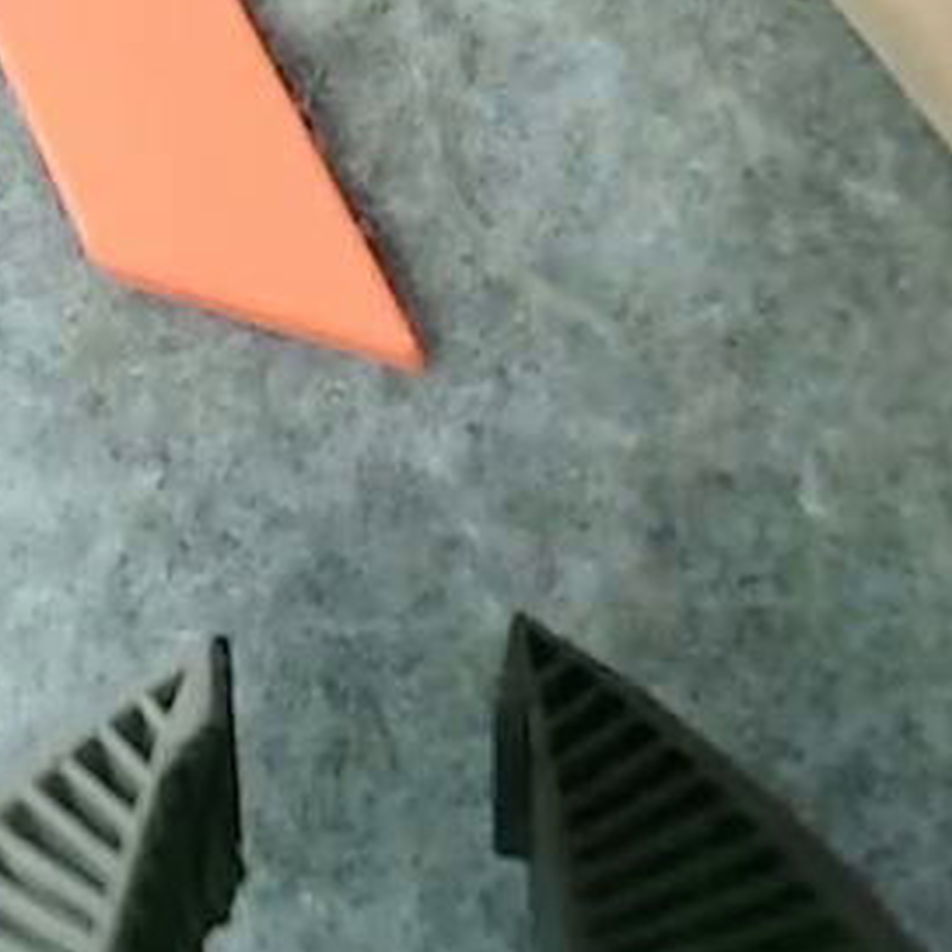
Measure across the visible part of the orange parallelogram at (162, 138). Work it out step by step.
Real size ≈ 2.6 cm
Opposite edges: (61, 192), (280, 76)
Size in the image = √((280 - 61)² + (192 - 76)²) = 248 px
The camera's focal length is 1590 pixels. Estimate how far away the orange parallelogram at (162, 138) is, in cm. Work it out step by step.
Distance = focal length × real size / size in the image = 1590 × 2.6 / 248 = 16.7 cm
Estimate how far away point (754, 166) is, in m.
0.165
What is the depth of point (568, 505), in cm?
16.1
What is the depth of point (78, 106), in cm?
16.9
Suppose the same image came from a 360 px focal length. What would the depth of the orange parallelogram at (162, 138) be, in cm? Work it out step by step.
Distance = focal length × real size / size in the image = 360 × 2.6 / 248 = 3.8 cm
